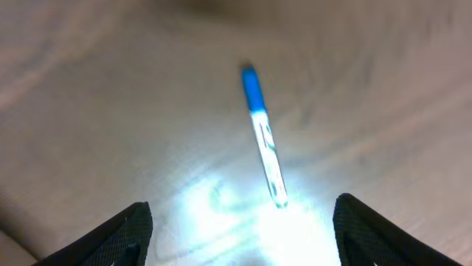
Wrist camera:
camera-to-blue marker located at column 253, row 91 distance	0.218 m.
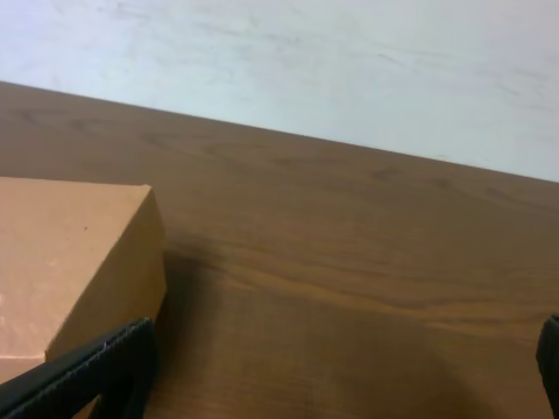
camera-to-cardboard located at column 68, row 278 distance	0.173 m.
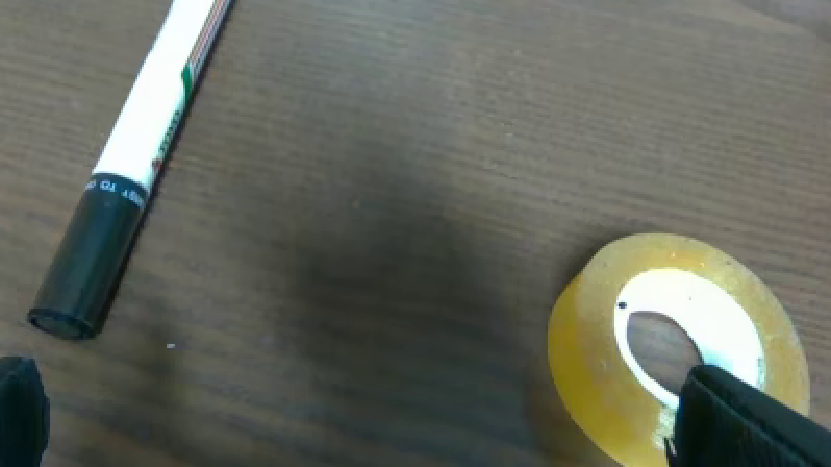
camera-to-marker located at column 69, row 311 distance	0.154 m.
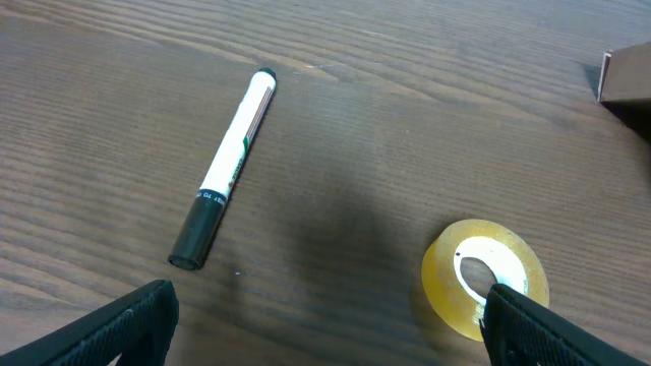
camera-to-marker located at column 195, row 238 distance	0.160 m.
